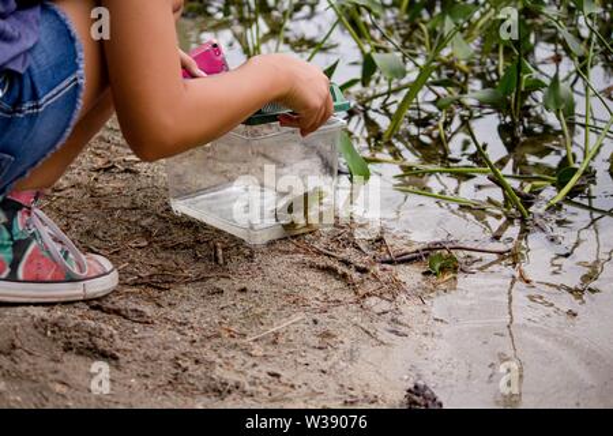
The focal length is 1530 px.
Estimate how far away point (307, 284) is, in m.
1.916
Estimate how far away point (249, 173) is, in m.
2.113
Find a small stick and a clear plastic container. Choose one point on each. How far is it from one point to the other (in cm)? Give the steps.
Small stick: at (440, 247), depth ≈ 202.2 cm
Clear plastic container: at (259, 181), depth ≈ 213.0 cm
Difference across the image ≈ 25.8 cm
Depth difference = 213.0 - 202.2 = 10.8 cm
Straight-line distance = sqrt(difference across the image^2 + depth difference^2) = sqrt(25.8^2 + 10.8^2) = 28.0 cm
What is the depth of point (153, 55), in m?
1.681
